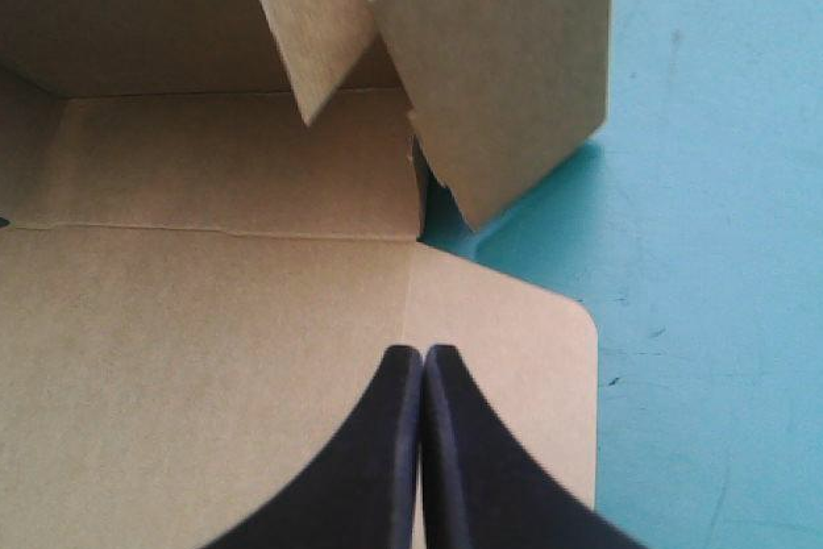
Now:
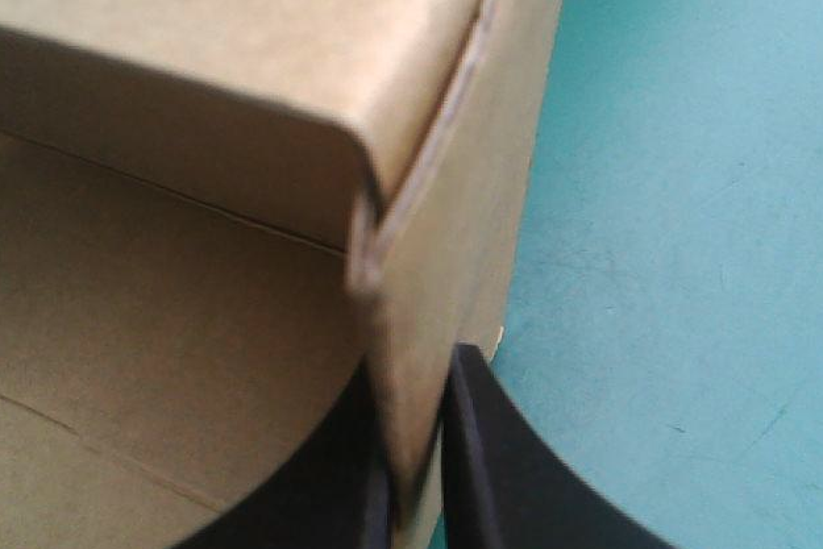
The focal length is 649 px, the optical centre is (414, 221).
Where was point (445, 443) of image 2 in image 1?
on the gripper
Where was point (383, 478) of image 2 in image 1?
on the gripper
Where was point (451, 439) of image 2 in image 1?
on the gripper
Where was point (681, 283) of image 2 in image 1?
hidden
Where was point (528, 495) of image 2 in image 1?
on the gripper
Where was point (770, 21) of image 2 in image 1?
out of view
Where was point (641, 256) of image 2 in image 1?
hidden
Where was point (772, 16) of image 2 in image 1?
out of view
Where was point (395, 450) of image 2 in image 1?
on the gripper
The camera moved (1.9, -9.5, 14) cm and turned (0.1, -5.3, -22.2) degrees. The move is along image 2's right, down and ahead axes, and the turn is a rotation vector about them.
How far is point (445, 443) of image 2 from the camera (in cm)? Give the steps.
Same point in image 1: it moves with the camera, so can't triangulate
Depth by eye: about 10.2 cm
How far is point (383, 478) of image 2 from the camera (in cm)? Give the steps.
Same point in image 1: it moves with the camera, so can't triangulate
Depth by eye: about 7.8 cm
